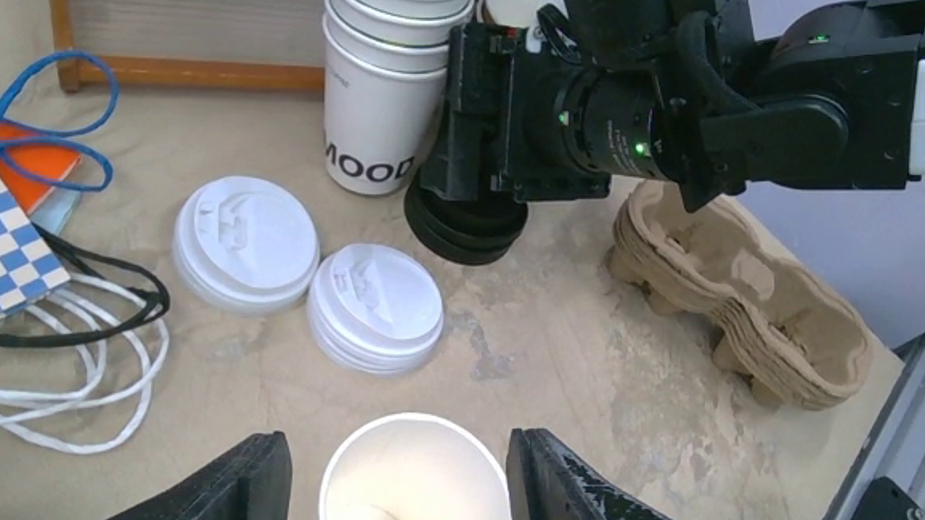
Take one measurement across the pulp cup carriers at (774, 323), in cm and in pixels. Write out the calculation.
Real span ≈ 21.2 cm
Opposite edges: (627, 198), (855, 392)
Apparent span = sqrt((855 - 627)^2 + (392 - 198)^2) = 299 px
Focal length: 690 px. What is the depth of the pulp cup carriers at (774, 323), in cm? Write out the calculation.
Depth = focal length * real span / apparent span = 690 * 21.2 / 299 = 48.9 cm
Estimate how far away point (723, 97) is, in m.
0.285
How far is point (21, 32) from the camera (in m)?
0.473
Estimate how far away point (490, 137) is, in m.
0.419
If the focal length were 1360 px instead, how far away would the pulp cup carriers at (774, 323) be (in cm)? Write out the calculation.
Depth = focal length * real span / apparent span = 1360 * 21.2 / 299 = 96.4 cm
